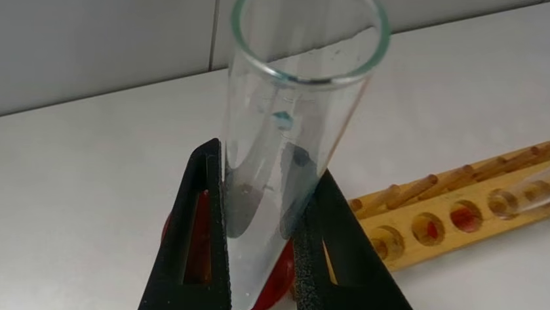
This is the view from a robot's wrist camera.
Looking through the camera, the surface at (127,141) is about 355mm away.
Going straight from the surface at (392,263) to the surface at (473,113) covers 235mm.
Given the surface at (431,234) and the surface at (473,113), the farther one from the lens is the surface at (473,113).
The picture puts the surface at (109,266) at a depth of 311mm.
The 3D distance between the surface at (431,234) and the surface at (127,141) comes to 246mm.
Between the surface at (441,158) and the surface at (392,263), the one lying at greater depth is the surface at (441,158).
